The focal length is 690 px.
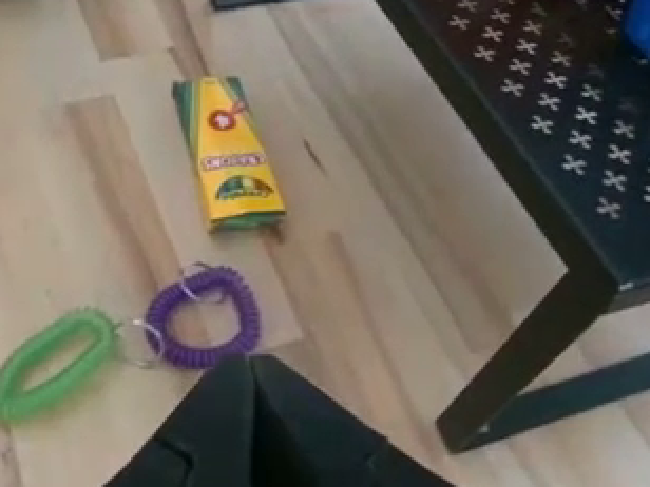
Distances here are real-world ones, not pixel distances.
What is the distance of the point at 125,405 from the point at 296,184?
0.488ft

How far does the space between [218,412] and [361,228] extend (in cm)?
27.9

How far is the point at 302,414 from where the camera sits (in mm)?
81

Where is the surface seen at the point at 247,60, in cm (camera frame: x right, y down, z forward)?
(-4.8, -11.0, 41.3)

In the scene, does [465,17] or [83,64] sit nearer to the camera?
[465,17]

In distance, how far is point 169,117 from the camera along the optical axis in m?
0.375

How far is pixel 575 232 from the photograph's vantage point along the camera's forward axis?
0.196m

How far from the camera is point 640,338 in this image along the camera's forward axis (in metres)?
0.350

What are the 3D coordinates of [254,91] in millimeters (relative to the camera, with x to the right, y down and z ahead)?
(-42, -88, 398)

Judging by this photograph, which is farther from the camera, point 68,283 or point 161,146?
point 161,146

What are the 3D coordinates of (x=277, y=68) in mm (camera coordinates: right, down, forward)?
(-30, -105, 413)

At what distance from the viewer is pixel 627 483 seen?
0.306m

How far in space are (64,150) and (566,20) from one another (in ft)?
0.789

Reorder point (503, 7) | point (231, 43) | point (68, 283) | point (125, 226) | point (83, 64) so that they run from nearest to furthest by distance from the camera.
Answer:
point (503, 7) → point (68, 283) → point (125, 226) → point (83, 64) → point (231, 43)

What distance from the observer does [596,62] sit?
0.779 ft

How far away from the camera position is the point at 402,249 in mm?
353

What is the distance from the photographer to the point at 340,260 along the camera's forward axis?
34.2 centimetres

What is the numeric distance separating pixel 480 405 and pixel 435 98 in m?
0.214

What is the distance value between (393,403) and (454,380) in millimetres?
31

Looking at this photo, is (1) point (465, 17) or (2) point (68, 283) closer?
(1) point (465, 17)

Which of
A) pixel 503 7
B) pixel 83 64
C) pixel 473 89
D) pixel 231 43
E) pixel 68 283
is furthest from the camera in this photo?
pixel 231 43

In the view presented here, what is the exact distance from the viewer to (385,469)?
6.9 centimetres

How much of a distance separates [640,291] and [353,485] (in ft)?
0.480
